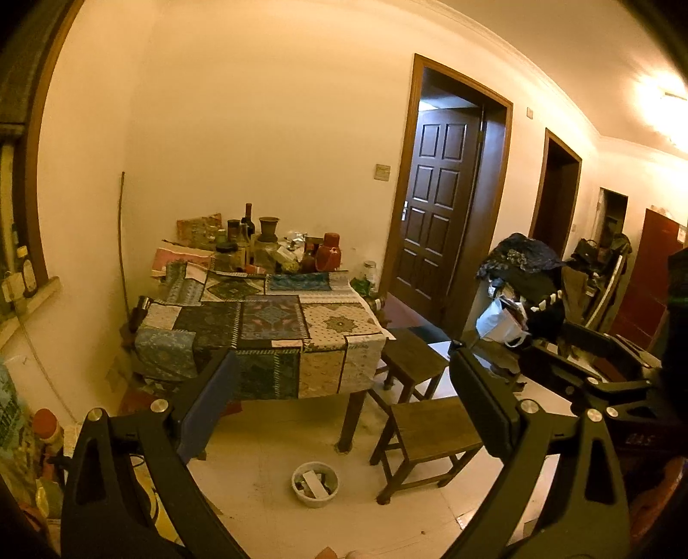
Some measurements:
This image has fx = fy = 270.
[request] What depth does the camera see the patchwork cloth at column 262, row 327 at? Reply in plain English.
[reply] 0.725 m.
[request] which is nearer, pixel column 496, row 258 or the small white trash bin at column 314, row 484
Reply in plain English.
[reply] The small white trash bin at column 314, row 484, it seems.
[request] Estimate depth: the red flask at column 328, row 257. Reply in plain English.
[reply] Roughly 1.033 m.
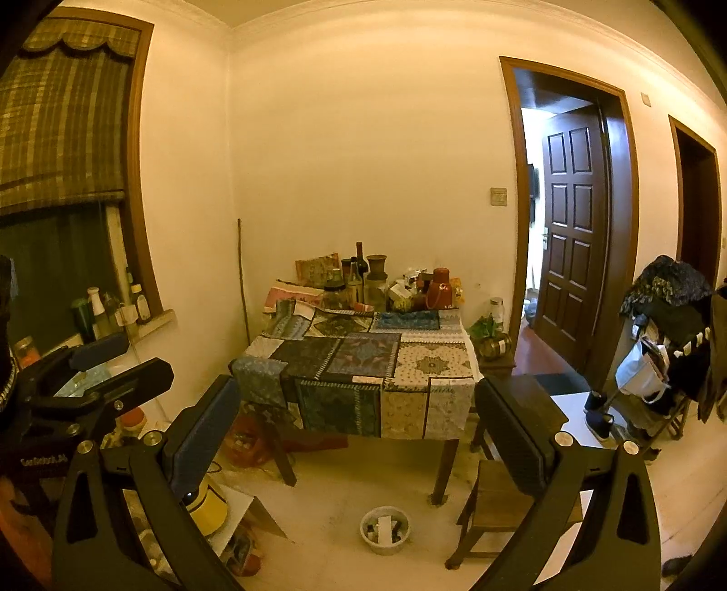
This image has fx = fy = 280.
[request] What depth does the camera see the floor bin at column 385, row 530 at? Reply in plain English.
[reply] 0.743 m.
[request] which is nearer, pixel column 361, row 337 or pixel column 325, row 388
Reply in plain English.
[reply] Pixel column 325, row 388, it seems.
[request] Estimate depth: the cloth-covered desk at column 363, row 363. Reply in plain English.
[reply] Roughly 0.801 m.
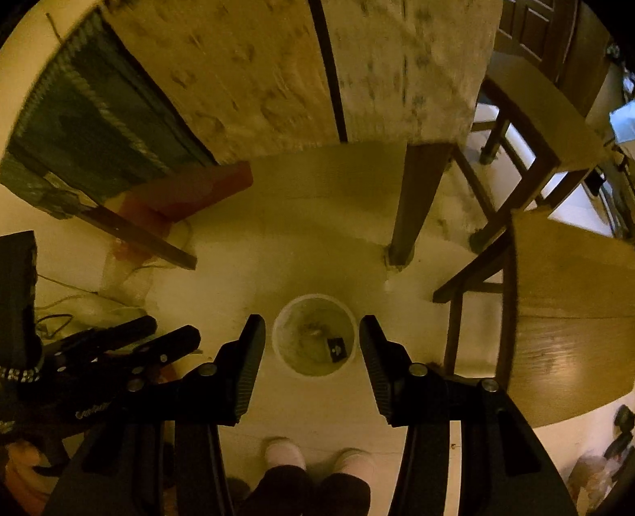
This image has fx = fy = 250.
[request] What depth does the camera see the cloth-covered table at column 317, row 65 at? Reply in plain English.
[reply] 0.128 m.
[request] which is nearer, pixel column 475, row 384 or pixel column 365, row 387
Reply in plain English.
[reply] Pixel column 475, row 384, it seems.
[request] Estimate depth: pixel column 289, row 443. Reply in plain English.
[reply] Roughly 0.539 m.
